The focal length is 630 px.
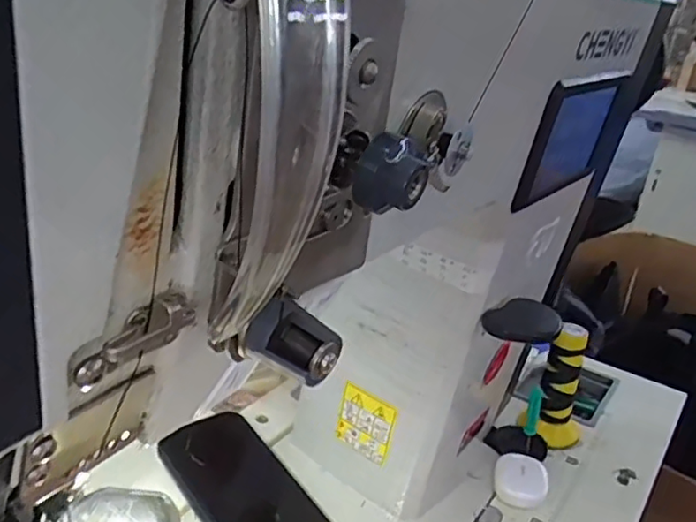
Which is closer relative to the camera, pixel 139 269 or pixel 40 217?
pixel 40 217

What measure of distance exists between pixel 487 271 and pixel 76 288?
0.302 m

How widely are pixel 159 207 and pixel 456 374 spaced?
0.333 m

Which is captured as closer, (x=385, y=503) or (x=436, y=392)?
(x=436, y=392)

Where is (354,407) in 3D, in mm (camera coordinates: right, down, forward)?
(5, 119, 508)

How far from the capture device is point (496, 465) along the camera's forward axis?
58.1cm

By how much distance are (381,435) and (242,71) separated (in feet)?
1.295

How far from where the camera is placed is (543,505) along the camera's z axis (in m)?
0.543

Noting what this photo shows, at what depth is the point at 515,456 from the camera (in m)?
0.579

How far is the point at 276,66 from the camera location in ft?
0.493

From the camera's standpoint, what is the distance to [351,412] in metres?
0.509

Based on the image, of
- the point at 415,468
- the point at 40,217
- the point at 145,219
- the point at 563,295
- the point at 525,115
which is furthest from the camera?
the point at 563,295

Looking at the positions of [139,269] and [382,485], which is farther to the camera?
[382,485]

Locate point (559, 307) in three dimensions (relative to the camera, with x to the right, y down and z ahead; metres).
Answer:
(0.393, 0.087, 1.160)

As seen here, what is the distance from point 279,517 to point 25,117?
432 millimetres

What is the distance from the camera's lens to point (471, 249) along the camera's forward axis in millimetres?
404

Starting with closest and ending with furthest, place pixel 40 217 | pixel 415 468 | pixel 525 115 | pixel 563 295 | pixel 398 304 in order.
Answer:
pixel 40 217, pixel 398 304, pixel 415 468, pixel 525 115, pixel 563 295

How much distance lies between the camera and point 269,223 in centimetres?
17.4

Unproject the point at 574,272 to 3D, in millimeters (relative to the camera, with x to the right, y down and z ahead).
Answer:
(530, 27, 1462)

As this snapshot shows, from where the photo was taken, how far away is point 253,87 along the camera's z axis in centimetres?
15.5

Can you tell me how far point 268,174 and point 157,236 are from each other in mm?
33

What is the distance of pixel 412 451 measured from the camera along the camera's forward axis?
49.5 centimetres

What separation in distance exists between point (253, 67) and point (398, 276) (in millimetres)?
301
